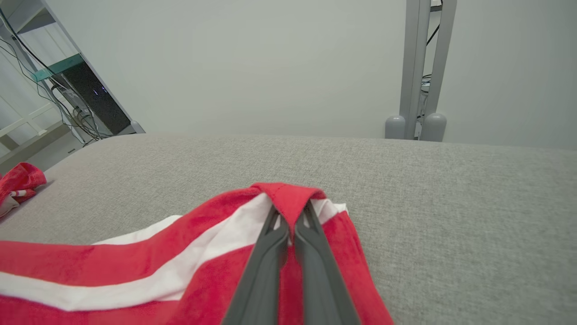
camera to pixel (140, 86) distance pls
A: 45.2 centimeters B: 72.0 centimeters
-> B
Given pixel (48, 132) and pixel (470, 14), return the one closer to the camera.
A: pixel (470, 14) B: pixel (48, 132)
-> A
From where the camera stands, is pixel (251, 59) or pixel (439, 113) closer?
A: pixel (439, 113) B: pixel (251, 59)
-> A
How far is pixel (350, 194) from me, looking through this camera?
A: 33.4 centimeters B: 16.4 centimeters
-> B
Is pixel (416, 254) more distant from the camera than 20 centimeters?
A: Yes B: No
-> B
